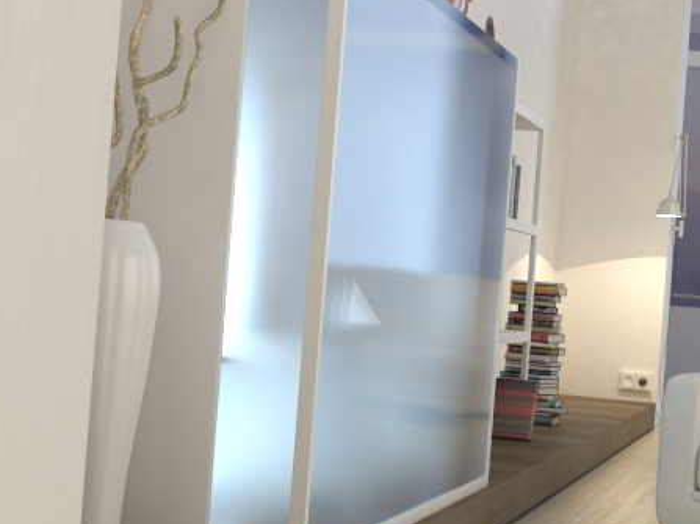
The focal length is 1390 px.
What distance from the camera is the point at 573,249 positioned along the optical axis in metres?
8.83

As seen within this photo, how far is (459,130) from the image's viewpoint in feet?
12.7

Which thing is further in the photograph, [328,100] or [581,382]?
[581,382]

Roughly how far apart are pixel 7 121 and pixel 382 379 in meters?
1.75

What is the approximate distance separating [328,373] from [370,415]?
0.33 meters

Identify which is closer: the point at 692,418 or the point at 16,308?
the point at 16,308

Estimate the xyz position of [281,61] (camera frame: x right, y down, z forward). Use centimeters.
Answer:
(-15, -43, 298)

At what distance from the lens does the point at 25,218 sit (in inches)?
71.2

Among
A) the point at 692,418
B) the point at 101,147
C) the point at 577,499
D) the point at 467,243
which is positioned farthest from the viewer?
the point at 577,499

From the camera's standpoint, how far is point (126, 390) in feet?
9.12

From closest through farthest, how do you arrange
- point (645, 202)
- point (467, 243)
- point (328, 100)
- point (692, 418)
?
1. point (328, 100)
2. point (467, 243)
3. point (692, 418)
4. point (645, 202)

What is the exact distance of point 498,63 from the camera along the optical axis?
425 cm

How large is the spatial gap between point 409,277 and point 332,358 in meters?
0.56

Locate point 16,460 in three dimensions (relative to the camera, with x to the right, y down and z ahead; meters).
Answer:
(-0.43, 0.26, 1.83)

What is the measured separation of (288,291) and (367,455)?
0.54 meters

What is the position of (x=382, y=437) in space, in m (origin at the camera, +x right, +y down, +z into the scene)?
(0.08, 0.43, 3.40)

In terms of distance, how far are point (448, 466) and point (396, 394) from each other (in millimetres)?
610

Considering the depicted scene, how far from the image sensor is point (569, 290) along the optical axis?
29.0 feet

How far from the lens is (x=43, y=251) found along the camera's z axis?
185 centimetres

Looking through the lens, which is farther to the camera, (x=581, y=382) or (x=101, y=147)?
(x=581, y=382)

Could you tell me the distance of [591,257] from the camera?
8.80m

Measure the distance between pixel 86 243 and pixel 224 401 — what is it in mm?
1095

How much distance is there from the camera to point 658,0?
8.71 meters
